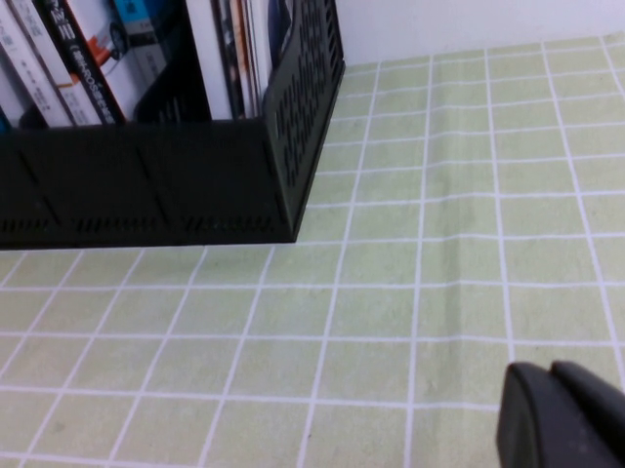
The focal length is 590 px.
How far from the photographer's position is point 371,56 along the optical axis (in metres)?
0.58

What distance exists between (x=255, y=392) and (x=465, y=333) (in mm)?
116

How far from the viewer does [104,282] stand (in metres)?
0.40

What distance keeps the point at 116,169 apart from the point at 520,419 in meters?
0.33

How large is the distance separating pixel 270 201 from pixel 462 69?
0.27 meters

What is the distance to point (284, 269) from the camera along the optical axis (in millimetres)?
378

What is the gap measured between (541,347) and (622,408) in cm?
22.2

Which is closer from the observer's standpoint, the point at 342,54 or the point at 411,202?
the point at 411,202

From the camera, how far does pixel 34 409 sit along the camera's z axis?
12.97 inches

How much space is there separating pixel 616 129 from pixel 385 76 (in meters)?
0.21

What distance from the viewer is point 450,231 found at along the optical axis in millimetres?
378

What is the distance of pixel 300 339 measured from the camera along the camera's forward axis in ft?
1.09

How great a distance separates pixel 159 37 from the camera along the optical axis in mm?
407

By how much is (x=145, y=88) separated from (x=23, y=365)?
0.664 ft

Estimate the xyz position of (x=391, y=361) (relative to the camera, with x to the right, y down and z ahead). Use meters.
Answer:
(0.045, 0.063, 0.310)

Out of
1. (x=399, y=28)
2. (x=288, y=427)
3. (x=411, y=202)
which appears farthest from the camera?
(x=399, y=28)

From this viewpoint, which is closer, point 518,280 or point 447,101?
point 518,280

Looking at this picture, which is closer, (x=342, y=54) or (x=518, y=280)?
(x=518, y=280)

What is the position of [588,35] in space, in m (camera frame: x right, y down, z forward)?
(0.257, -0.187, 0.539)

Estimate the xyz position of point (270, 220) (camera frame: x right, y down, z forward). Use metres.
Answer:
(-0.022, -0.014, 0.387)

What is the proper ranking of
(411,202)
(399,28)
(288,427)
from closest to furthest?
(288,427), (411,202), (399,28)

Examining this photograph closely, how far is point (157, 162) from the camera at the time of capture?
1.201 feet

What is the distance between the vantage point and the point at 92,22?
0.37m
